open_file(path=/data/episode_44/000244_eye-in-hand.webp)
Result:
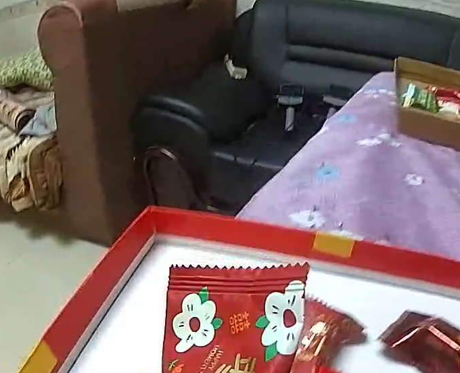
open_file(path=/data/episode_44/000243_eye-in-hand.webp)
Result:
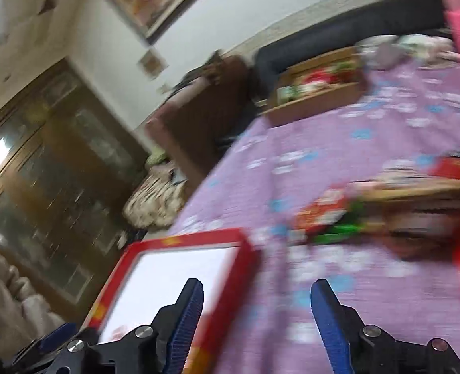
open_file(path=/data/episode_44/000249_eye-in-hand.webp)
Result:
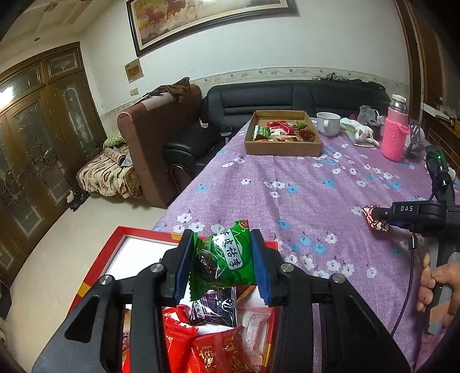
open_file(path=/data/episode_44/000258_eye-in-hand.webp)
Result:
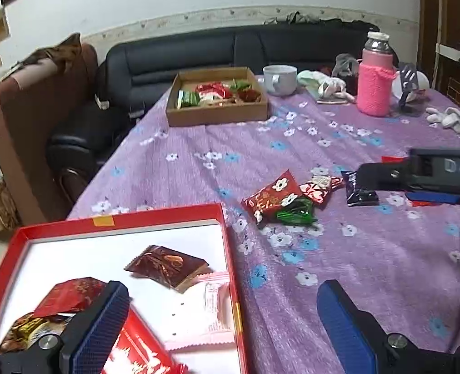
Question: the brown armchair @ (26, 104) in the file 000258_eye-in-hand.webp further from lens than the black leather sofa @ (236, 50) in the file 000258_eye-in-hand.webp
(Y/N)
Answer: N

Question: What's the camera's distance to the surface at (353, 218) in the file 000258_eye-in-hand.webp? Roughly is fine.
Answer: Roughly 0.3 meters

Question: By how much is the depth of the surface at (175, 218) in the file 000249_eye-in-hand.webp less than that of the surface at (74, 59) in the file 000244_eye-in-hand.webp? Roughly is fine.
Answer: 0.9 meters

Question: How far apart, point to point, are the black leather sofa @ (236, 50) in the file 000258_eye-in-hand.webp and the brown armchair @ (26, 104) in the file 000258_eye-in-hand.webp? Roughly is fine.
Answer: Roughly 1.2 meters

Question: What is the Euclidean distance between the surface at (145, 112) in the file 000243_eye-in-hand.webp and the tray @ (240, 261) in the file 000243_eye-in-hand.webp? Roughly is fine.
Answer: Roughly 3.1 meters

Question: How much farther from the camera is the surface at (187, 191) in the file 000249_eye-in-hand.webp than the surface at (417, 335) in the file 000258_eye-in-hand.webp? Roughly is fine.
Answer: 0.2 meters

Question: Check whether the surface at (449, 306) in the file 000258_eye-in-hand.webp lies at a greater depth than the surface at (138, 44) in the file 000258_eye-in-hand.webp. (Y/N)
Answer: N

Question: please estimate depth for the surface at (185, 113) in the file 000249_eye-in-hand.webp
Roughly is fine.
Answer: Roughly 1.5 meters

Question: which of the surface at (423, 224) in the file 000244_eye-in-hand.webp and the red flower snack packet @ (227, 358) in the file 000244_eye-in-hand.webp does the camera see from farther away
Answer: The surface at (423, 224) in the file 000244_eye-in-hand.webp

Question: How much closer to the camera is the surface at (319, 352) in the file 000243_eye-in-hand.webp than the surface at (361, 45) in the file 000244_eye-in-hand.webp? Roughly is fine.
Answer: 1.4 meters

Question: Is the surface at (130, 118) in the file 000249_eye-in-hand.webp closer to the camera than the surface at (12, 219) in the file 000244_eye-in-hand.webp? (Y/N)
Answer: Y

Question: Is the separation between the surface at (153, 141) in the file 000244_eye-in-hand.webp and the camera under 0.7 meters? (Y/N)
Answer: N

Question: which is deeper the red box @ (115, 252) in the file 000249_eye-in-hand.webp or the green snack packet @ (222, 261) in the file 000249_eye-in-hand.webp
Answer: The red box

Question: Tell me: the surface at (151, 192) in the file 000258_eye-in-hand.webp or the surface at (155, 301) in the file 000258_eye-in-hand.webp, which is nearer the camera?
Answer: The surface at (155, 301) in the file 000258_eye-in-hand.webp

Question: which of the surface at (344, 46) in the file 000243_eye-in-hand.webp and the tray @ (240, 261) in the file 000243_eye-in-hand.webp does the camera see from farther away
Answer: The surface at (344, 46) in the file 000243_eye-in-hand.webp

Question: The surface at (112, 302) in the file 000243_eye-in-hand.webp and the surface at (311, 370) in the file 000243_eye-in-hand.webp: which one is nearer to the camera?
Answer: The surface at (311, 370) in the file 000243_eye-in-hand.webp

